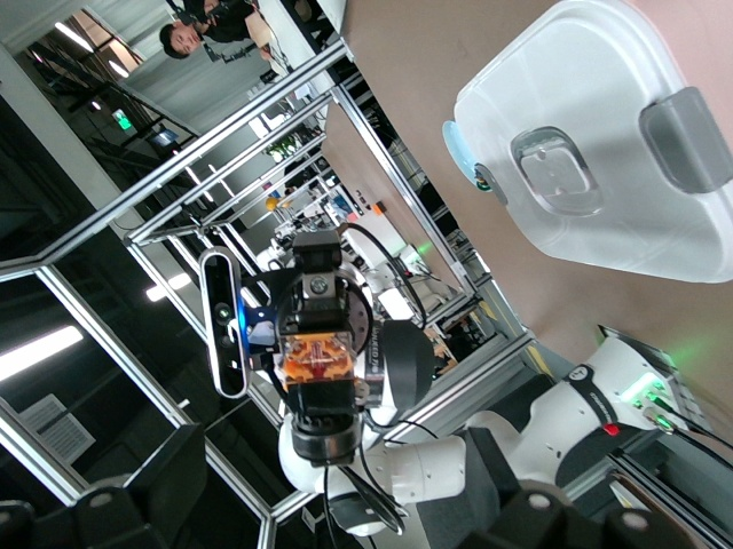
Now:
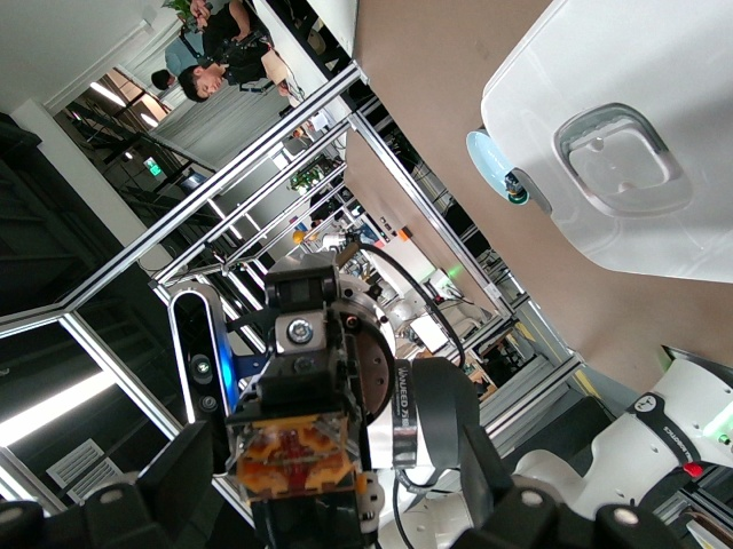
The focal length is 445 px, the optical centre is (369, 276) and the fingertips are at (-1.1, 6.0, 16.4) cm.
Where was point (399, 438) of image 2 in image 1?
[369, 383]
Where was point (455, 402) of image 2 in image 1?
[416, 355]
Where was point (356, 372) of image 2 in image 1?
[349, 317]
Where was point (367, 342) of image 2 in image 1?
[353, 299]
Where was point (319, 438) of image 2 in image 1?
[334, 347]
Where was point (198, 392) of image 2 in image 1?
[218, 333]
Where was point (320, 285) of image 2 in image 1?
[331, 255]
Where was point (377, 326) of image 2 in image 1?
[360, 288]
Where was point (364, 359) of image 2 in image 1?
[352, 311]
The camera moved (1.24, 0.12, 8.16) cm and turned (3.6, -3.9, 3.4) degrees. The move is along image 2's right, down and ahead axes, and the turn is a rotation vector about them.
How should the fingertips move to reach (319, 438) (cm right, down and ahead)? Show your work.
Same point in image 1: (334, 347)
Lens distortion: small
With the camera's turn undone = (334, 347) rotated by (-3.6, 3.9, -3.4) degrees = (369, 377)
Shift in y = 377 - 438 = -61 px
Pixels from centre = 377 - 276 = 101 px
Depth = (focal length * move down - pixels from centre * move ahead) / shift = (445 * 0.12 - 101 * 8.16) / (-61) = (53.4 - 824.16) / (-61) = -770.76 / (-61) = 12.6 cm
Right of the camera = (x - centre x) * depth / focal length = (319 - 369) * 12.6 / 445 = -1.4 cm
Down from the camera = (y - centre y) * depth / focal length = (438 - 276) * 12.6 / 445 = 4.6 cm
Offset = (right, down, depth) - fingertips = (-1.4, 4.6, 12.6) - (-1.1, 6.0, 16.4) = (-0.3, -1.4, -3.8) cm
Between the fingers? maybe
